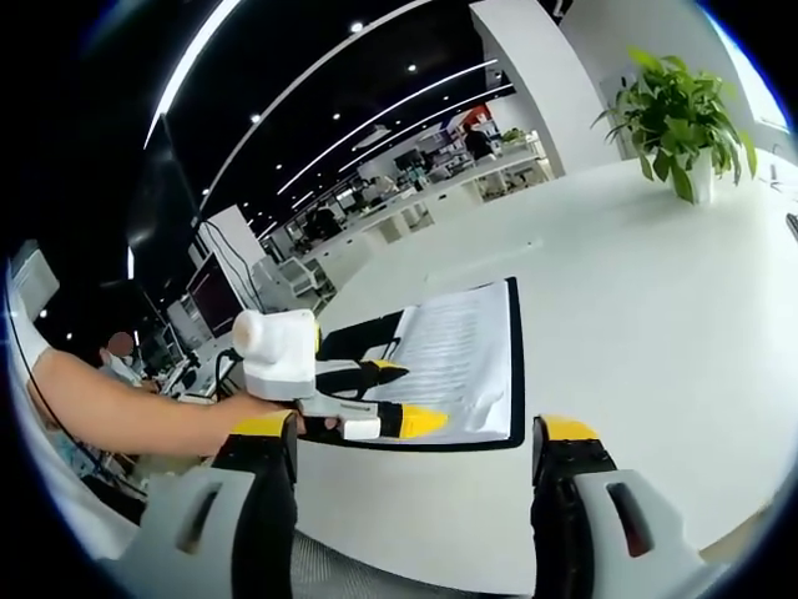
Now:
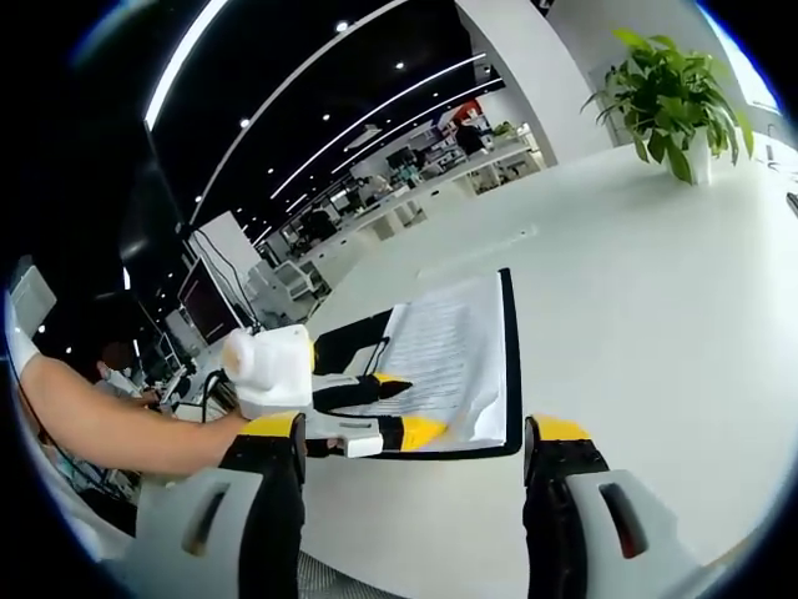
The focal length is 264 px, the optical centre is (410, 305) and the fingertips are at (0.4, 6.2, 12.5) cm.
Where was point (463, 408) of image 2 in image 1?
[469, 403]
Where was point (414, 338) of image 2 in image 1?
[423, 338]
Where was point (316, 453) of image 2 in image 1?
[313, 437]
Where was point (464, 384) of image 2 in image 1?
[470, 382]
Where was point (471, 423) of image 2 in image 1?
[476, 417]
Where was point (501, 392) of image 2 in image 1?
[506, 390]
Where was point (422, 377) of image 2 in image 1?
[429, 374]
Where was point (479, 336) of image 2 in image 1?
[485, 338]
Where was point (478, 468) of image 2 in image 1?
[482, 460]
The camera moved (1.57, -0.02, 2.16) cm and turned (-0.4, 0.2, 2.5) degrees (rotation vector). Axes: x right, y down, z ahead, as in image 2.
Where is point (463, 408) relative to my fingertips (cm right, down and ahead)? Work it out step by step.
Match in image 1: (469, 403)
Lens distortion: too large to triangulate
Depth: about 24.1 cm
Right of the camera: about 5.2 cm
Down from the camera: about 10.1 cm
Offset = (right, down, depth) - fingertips = (5.2, 10.1, 24.1) - (0.4, 6.2, 12.5) = (4.8, 3.9, 11.6) cm
Between the fingers? no
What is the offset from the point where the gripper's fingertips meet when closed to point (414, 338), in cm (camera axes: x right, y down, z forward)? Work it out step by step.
Match in image 1: (423, 338)
Lens distortion: small
Corrected for the turn = (423, 338) rotated by (0.4, -0.2, -2.5) degrees = (423, 336)
Parallax in x = 423 - 414 = 9 px, too small to triangulate
Depth: about 38.9 cm
Right of the camera: about 0.7 cm
Down from the camera: about 5.0 cm
Offset = (right, down, depth) - fingertips = (0.7, 5.0, 38.9) - (0.4, 6.2, 12.5) = (0.3, -1.2, 26.4) cm
Between the fingers? no
